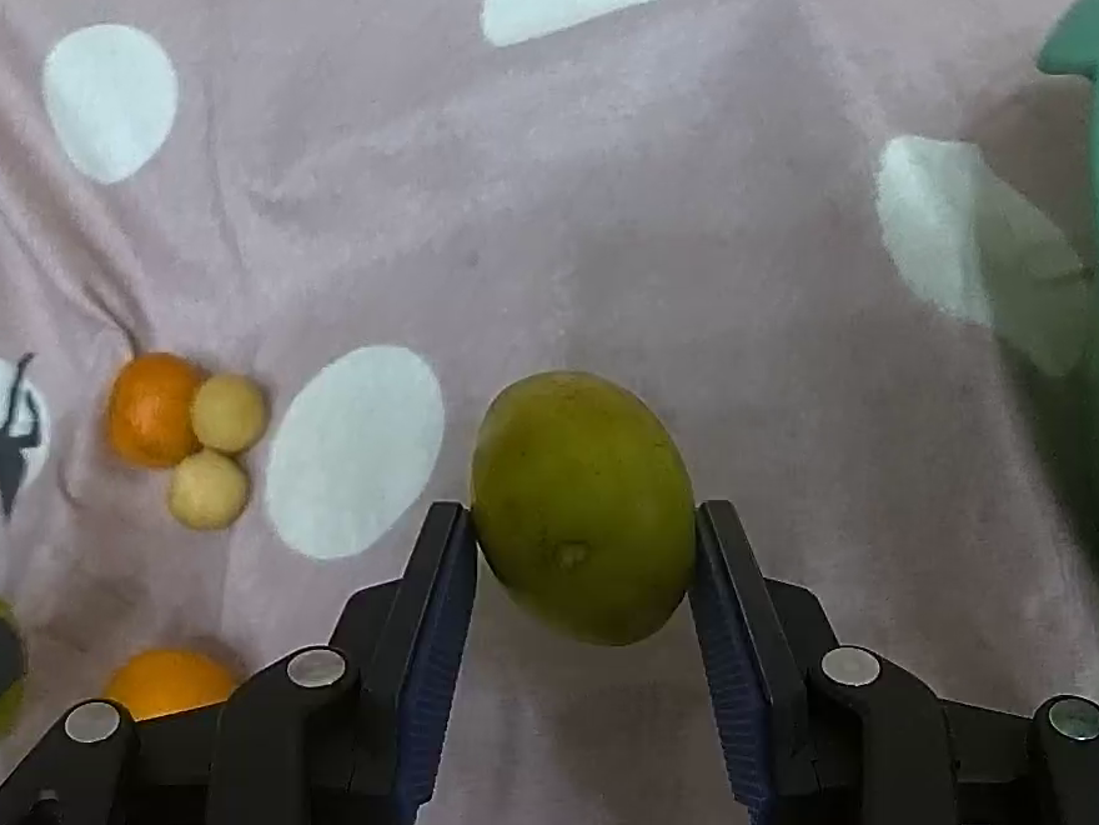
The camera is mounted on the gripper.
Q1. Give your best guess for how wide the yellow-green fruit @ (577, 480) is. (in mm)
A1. 32 millimeters

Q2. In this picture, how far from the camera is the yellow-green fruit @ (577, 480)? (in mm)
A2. 105 millimeters

